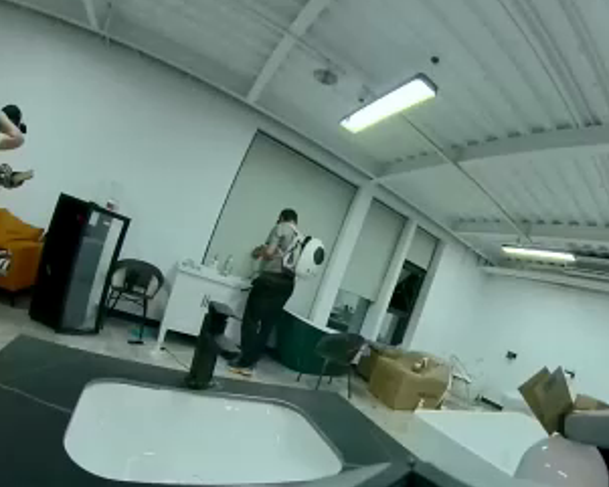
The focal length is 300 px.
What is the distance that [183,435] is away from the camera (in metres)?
0.463

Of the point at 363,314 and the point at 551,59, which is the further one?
the point at 363,314

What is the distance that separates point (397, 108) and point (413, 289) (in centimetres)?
305.7

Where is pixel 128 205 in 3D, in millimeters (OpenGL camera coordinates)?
(-1844, 443, -3278)

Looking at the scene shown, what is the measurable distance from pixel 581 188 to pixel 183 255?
13.796ft

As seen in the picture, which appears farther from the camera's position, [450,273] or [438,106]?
[450,273]

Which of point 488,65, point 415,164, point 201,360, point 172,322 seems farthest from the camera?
point 415,164

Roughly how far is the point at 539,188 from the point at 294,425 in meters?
3.355

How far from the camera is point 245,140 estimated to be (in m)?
3.753

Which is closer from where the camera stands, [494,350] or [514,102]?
[514,102]

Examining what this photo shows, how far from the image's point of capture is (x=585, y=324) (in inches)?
118.33

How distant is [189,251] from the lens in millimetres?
3536

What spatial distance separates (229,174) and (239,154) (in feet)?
0.866

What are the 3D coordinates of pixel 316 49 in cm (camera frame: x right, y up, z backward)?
(1.9, 157.9, -243.3)

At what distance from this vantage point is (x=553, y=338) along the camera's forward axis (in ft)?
10.963

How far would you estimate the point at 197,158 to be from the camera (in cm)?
355.6

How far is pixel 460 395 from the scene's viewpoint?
386.5cm

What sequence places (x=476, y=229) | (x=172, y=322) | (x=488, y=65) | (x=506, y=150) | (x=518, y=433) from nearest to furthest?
1. (x=518, y=433)
2. (x=488, y=65)
3. (x=506, y=150)
4. (x=172, y=322)
5. (x=476, y=229)

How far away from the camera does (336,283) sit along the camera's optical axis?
409.5 centimetres

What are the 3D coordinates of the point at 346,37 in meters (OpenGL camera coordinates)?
(0.230, 1.590, -2.234)

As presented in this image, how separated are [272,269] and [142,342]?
138.5 centimetres

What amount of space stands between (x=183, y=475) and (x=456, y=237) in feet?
15.934

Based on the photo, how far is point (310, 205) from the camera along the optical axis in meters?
4.103
